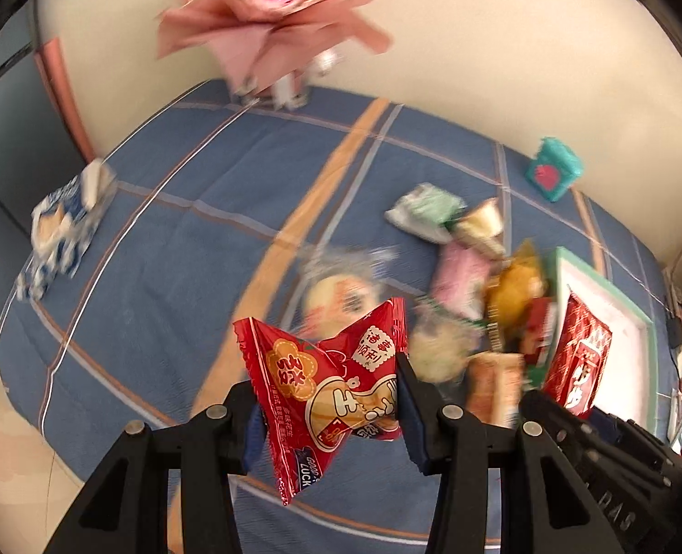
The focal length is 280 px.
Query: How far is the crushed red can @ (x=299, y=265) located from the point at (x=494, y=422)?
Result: not visible
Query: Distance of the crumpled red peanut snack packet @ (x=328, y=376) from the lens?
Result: 9.3 cm
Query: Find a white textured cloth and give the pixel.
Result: not in the image
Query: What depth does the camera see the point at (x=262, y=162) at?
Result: 32.5 cm
